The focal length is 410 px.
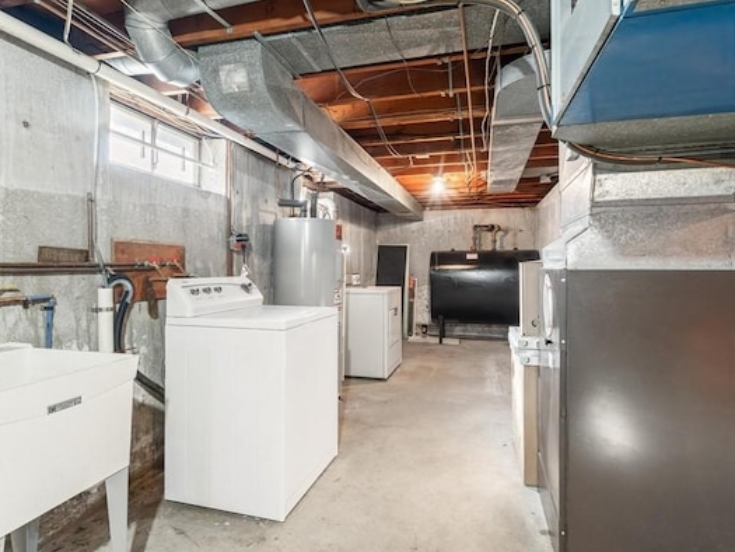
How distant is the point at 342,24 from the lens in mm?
1659

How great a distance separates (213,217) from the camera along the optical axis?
9.66ft

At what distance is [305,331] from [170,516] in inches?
43.7

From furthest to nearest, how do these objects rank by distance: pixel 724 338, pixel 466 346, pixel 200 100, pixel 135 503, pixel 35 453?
pixel 466 346, pixel 200 100, pixel 135 503, pixel 724 338, pixel 35 453

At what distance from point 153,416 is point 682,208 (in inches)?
111

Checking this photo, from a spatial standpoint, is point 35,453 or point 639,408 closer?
point 35,453

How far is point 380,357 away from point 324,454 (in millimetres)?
2034

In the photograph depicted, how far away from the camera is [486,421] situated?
127 inches

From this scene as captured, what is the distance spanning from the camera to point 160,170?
2708 millimetres

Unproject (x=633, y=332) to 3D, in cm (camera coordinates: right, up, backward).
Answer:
(96, -21, -146)

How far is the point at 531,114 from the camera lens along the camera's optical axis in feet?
7.23

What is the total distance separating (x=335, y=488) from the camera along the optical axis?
2.26m

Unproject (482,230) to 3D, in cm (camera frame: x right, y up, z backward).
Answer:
(198, 78, -698)

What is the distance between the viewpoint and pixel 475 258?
640cm

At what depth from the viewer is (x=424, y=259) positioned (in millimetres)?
7277

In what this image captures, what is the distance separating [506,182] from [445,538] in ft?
10.4

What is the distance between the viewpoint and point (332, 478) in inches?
93.4

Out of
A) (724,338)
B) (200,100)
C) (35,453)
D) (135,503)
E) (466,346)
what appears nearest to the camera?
(35,453)

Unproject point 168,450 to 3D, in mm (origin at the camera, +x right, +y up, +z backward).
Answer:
(-1025, -900, -2120)

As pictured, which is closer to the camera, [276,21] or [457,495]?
[276,21]

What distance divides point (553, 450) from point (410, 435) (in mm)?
1422

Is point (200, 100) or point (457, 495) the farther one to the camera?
point (200, 100)

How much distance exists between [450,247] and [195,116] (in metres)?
5.40
